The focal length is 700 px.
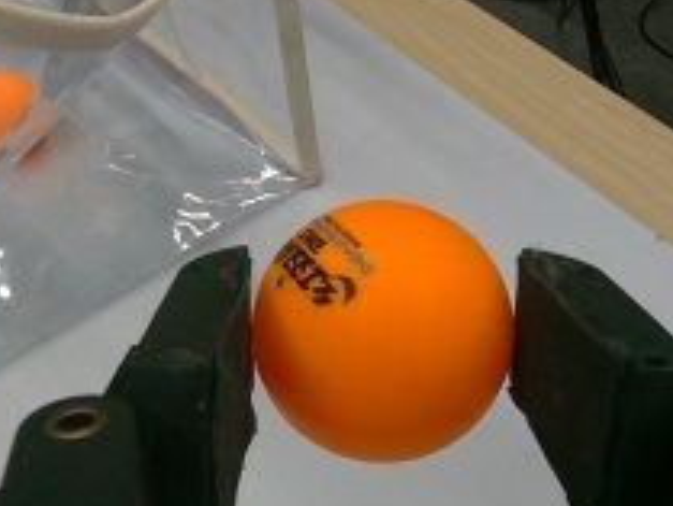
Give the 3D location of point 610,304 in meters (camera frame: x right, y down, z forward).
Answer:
(0.033, 0.006, 0.084)

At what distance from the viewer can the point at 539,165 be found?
367mm

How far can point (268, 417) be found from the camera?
0.909 ft

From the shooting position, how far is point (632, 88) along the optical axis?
1411 millimetres

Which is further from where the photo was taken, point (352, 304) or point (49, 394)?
point (49, 394)

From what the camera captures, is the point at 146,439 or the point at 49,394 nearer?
the point at 146,439

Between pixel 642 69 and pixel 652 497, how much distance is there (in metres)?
1.551

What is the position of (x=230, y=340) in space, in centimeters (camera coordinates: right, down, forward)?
(-1.2, 1.0, 8.0)

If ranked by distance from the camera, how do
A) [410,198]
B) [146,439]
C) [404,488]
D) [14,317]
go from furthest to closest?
1. [410,198]
2. [14,317]
3. [404,488]
4. [146,439]

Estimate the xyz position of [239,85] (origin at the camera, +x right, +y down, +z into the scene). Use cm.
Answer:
(-5.4, -9.4, 39.3)

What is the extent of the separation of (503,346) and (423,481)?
18.6 cm

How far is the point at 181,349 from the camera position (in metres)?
0.073

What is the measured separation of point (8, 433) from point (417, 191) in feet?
0.701

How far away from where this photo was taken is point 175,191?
1.141ft

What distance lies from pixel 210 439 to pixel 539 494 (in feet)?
0.728

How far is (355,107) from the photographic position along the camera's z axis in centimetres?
39.1

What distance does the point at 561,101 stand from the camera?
43.3 cm

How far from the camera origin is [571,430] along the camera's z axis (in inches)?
3.23

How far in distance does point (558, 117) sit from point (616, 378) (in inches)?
14.91

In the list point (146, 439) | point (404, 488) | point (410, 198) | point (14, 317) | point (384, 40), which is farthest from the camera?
point (384, 40)

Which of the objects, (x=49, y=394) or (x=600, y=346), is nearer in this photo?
(x=600, y=346)

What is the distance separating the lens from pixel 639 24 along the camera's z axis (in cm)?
153.8

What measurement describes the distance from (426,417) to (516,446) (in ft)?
0.671
